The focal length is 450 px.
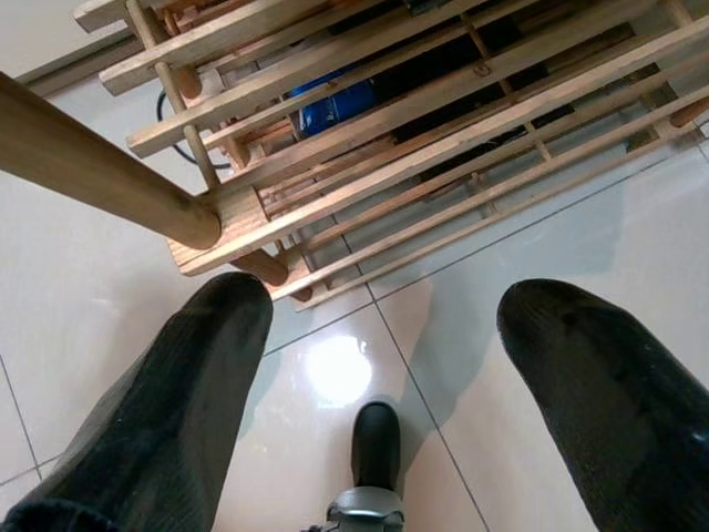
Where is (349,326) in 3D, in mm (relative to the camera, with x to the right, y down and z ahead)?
(-7, 96, 670)

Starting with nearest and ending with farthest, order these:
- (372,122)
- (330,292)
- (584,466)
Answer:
(584,466)
(372,122)
(330,292)

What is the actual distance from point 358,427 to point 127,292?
40.8 cm

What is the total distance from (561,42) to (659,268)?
0.518 metres

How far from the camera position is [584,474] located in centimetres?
7.5

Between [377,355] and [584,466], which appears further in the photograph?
[377,355]

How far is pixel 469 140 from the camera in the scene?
0.244m

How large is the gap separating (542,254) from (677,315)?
0.649 ft

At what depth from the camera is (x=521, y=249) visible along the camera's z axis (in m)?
0.668

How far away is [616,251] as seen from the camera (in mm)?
653

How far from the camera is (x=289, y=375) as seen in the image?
661mm

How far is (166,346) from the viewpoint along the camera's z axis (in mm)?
67

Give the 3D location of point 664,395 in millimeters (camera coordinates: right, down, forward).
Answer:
(43, 18, 61)

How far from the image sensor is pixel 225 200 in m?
0.239

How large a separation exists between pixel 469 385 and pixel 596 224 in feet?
1.008

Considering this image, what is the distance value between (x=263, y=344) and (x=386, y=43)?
0.217m

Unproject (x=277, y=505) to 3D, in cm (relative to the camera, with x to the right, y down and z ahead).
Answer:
(-10.7, 34.2, 62.3)

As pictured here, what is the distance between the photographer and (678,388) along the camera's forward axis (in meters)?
0.061

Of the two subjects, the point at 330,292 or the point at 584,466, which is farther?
the point at 330,292

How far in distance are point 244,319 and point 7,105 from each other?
0.085 meters

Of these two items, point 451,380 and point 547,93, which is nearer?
point 547,93

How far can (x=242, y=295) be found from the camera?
8.8cm

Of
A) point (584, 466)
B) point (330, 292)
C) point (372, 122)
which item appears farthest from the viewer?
point (330, 292)
